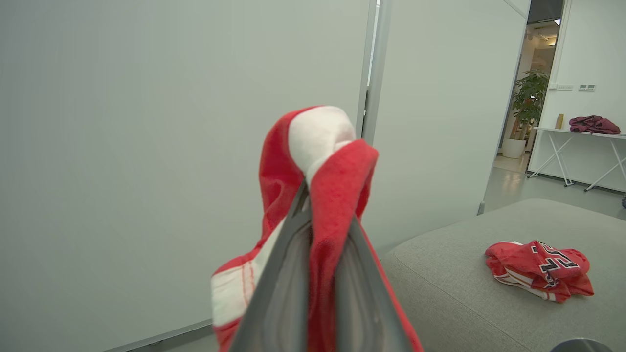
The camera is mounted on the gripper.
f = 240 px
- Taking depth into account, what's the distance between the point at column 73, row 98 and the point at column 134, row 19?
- 17.5 centimeters.
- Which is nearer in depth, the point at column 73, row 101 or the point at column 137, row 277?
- The point at column 73, row 101.
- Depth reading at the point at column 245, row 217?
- 62.8 centimeters.
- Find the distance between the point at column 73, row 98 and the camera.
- 39.3 centimeters.
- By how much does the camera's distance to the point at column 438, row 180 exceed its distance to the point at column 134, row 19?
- 66.3 centimeters.
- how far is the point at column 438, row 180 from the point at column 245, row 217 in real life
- 86.7 centimeters.
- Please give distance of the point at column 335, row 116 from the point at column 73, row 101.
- 53.2 centimeters.
